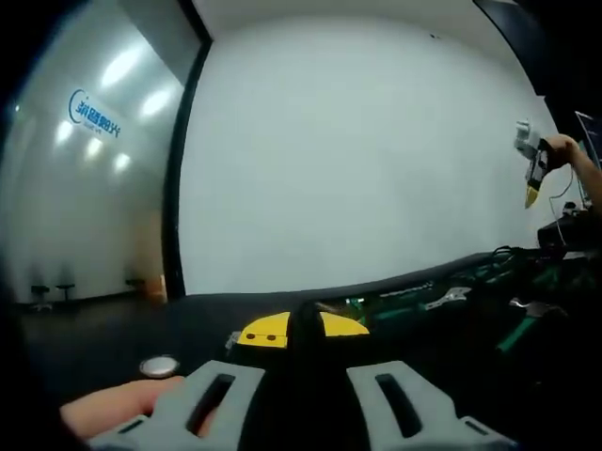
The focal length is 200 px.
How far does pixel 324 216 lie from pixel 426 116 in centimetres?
65.2

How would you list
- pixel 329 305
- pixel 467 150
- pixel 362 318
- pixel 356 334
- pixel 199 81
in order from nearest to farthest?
pixel 356 334 < pixel 362 318 < pixel 329 305 < pixel 467 150 < pixel 199 81

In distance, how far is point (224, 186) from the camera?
0.679 meters

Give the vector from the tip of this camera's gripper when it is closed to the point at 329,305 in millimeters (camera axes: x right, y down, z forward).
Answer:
(43, 81, 181)

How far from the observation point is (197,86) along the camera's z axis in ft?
2.490

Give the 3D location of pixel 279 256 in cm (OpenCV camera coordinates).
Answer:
(-8.0, 10.0, 64.1)

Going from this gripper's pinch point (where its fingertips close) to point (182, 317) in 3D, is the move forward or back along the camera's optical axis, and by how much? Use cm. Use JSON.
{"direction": "forward", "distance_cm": 18.2}

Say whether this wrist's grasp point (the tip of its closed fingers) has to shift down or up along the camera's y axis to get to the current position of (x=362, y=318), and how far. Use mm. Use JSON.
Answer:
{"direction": "down", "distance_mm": 66}

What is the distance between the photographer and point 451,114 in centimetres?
65.3

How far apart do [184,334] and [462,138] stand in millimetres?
1146

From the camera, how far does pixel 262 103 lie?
2.330 feet

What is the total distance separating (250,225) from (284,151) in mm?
285

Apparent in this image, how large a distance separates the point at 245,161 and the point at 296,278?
45.3 centimetres

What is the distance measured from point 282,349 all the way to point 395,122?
2.765 feet

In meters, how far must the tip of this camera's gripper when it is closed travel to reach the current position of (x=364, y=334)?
0.054

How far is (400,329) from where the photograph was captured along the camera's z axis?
172 mm

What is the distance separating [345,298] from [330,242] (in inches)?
11.90

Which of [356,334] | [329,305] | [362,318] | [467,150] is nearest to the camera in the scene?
[356,334]

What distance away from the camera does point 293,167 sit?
67.0 cm

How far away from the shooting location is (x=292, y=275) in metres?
0.632

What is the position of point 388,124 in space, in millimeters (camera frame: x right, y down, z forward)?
(329, -399, 666)

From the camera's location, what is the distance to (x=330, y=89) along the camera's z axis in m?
0.699

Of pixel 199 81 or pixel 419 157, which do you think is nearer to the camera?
pixel 419 157

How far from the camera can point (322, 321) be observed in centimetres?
9.5

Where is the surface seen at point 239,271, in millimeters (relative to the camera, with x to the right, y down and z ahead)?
(-222, 156, 644)

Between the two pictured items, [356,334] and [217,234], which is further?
[217,234]

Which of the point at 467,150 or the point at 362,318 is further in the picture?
the point at 467,150
